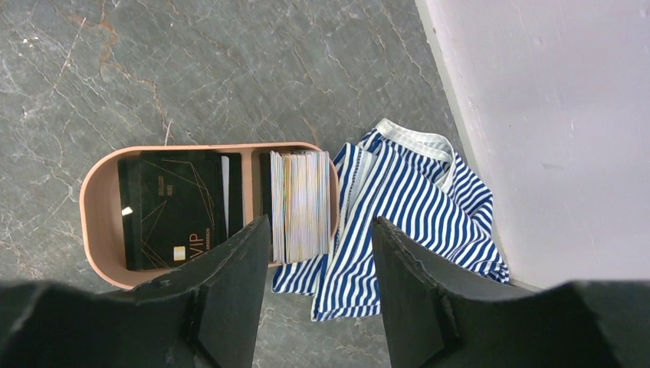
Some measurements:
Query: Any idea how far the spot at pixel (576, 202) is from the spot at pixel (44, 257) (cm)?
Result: ~50.1 centimetres
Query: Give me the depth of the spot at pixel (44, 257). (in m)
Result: ~0.239 metres
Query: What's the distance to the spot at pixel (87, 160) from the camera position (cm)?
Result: ~24.6 centimetres
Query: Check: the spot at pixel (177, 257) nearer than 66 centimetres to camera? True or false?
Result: True
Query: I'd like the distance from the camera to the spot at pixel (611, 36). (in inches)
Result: ~10.5 inches
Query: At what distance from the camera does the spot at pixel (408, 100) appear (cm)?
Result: ~37.4 centimetres
